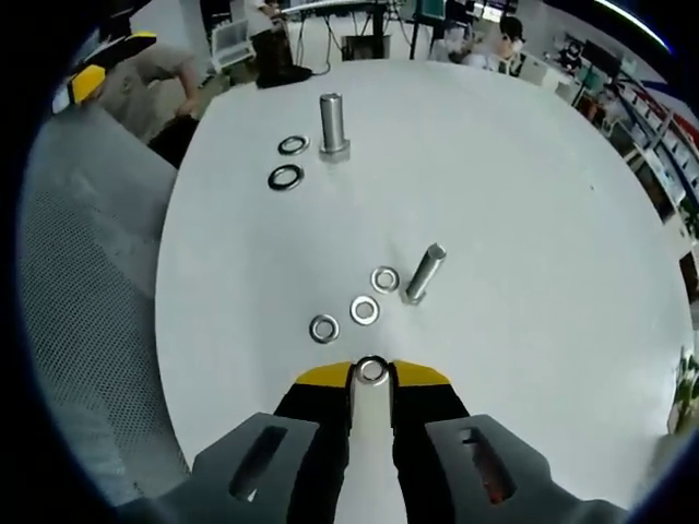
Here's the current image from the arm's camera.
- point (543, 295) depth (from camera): 0.15 meters.
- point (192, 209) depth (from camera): 0.19 meters.
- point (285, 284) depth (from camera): 0.15 meters.
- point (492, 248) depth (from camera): 0.17 meters.
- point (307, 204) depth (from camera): 0.18 meters.
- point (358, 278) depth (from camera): 0.16 meters.
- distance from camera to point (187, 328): 0.14 meters.
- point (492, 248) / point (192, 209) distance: 0.29 meters.
